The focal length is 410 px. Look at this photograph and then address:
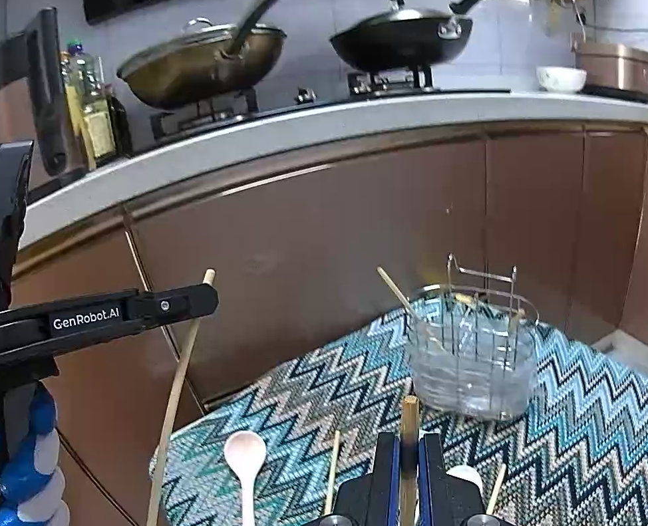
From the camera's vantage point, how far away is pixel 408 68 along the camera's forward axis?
81.9cm

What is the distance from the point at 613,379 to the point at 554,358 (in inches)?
3.62

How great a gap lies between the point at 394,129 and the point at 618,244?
2.502 ft

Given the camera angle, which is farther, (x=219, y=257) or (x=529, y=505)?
(x=219, y=257)

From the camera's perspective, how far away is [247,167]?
53.1 cm

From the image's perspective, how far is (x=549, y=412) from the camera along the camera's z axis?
413 mm

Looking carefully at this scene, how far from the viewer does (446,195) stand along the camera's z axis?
65.8 cm

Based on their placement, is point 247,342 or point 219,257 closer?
point 219,257

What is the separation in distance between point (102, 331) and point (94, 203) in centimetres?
38.4

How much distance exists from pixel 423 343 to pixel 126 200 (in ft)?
1.34

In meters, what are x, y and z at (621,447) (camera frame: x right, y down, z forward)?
(0.328, 0.197, 0.333)

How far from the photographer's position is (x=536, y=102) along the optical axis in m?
0.65

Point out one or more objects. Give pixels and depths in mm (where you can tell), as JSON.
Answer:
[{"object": "clear utensil holder", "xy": [472, 366]}, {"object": "white spoon", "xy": [247, 473], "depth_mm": 417}, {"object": "zigzag cloth", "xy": [598, 453], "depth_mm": 337}]

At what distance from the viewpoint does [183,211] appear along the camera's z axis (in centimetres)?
51.8

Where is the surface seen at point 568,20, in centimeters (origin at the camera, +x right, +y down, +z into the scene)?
(88.7, -104.9, 123.4)

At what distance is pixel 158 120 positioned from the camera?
738 millimetres

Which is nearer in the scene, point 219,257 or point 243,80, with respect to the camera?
point 219,257

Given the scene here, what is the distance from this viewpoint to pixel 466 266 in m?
0.73
